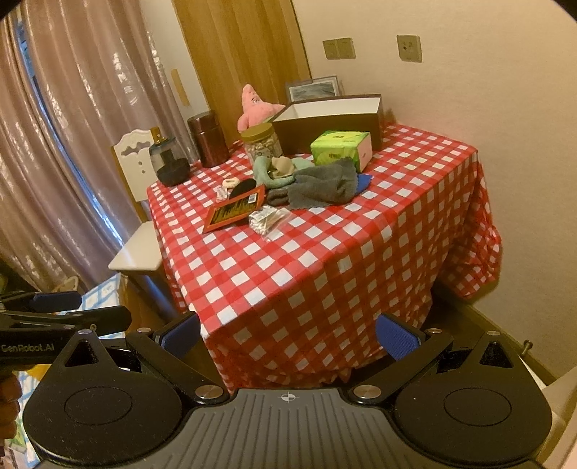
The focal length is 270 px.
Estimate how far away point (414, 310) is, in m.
0.751
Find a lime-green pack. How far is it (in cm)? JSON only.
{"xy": [333, 145], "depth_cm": 62.2}
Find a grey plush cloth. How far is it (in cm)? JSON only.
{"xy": [327, 184], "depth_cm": 55.1}
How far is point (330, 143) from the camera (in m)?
0.631
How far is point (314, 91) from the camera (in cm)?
97.0
